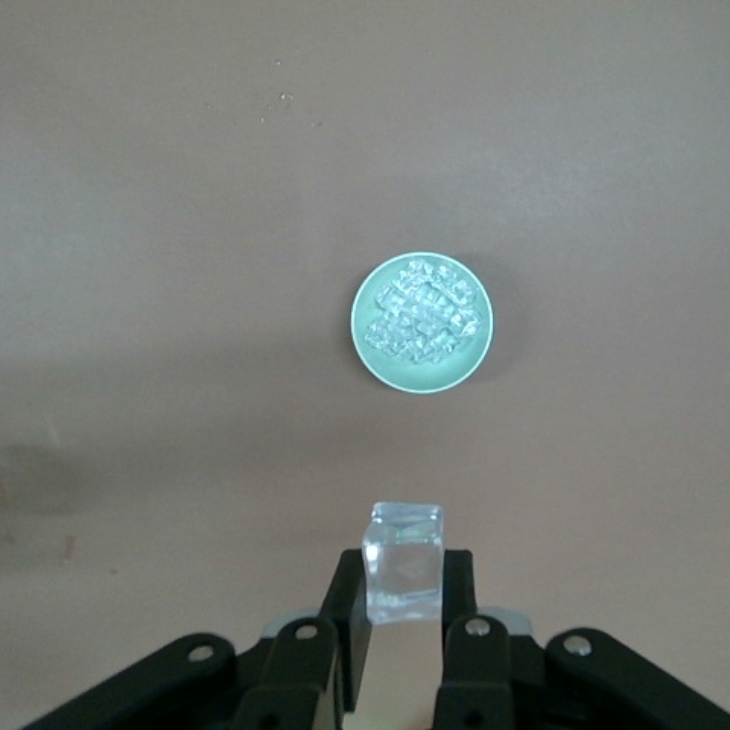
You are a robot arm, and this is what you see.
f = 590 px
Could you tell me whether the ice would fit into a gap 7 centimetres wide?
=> no
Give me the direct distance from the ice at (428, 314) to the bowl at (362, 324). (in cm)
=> about 6.4 centimetres
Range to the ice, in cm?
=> about 57.6 centimetres
